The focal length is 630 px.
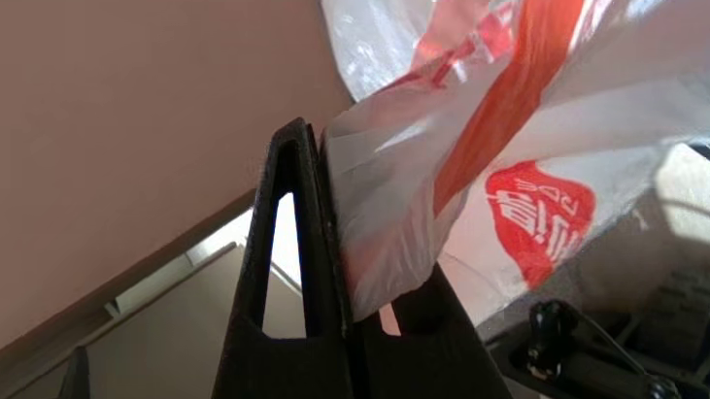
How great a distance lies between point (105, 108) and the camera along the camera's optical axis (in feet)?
2.334

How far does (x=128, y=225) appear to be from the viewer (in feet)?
2.501

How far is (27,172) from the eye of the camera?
0.669 metres

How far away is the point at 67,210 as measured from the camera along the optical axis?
70.9 centimetres

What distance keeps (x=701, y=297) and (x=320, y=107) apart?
0.508m

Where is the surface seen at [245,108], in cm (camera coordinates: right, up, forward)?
(-15.0, 12.2, 82.9)

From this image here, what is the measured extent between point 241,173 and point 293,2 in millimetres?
244

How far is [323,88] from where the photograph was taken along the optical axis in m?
0.899

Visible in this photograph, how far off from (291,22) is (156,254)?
36.1 centimetres

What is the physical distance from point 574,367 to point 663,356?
86mm

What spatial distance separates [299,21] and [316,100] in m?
0.113

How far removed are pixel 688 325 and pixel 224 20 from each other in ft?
1.986

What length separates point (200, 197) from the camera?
817 millimetres

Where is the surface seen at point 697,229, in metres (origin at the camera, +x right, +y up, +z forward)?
(0.341, -0.029, 0.683)

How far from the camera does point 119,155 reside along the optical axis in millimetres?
735

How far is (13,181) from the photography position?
0.661m

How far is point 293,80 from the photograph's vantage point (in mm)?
867

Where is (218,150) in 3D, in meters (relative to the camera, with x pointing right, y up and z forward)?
(-0.184, 0.064, 0.817)
